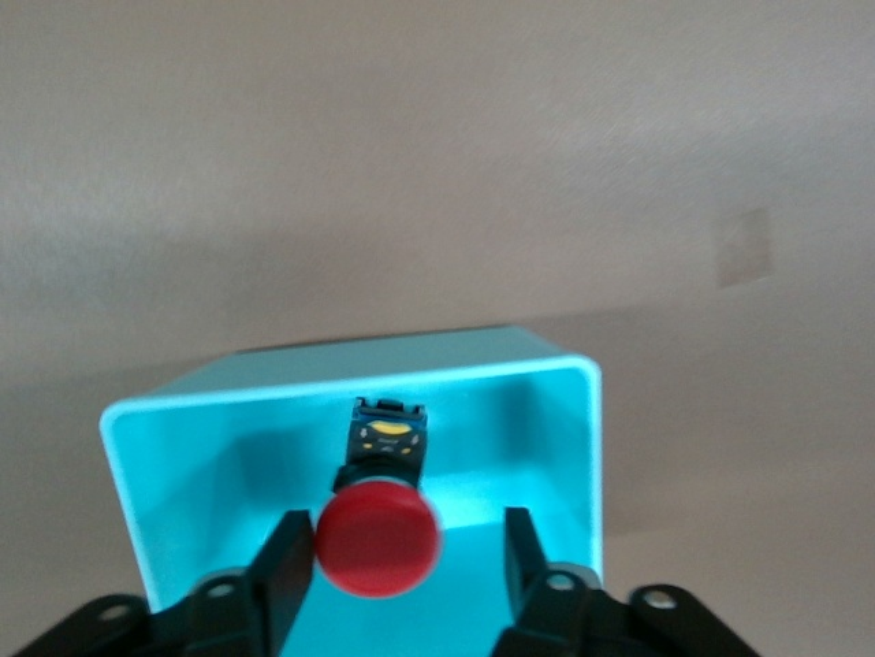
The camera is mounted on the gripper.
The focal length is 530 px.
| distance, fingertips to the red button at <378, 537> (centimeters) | 1.8 |
